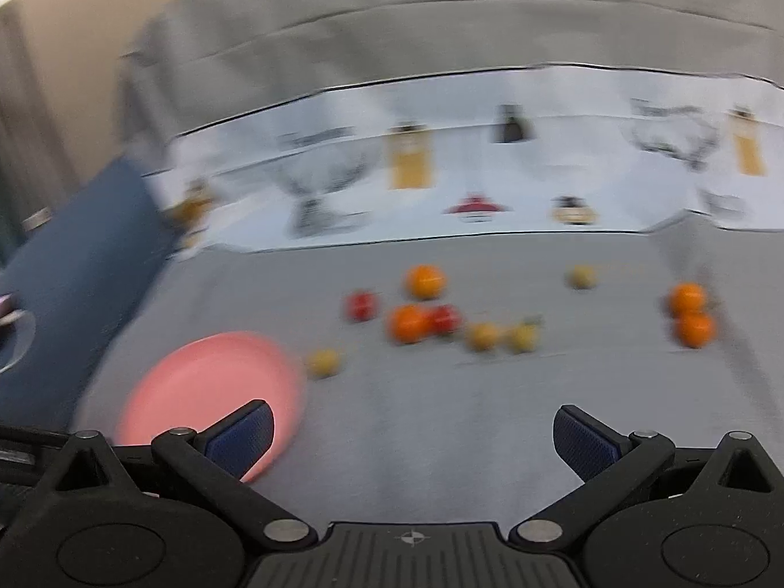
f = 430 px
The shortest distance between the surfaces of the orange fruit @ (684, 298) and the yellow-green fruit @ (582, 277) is 9 cm.
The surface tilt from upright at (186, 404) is 85 degrees.
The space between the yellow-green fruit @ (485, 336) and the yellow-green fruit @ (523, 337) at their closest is 1 cm.
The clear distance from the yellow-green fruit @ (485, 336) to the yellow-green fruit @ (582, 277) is 12 cm.
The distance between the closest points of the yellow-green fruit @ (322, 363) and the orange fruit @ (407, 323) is 6 cm.
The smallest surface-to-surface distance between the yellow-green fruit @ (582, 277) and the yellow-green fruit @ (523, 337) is 8 cm.
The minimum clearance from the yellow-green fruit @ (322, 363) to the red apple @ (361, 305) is 5 cm.
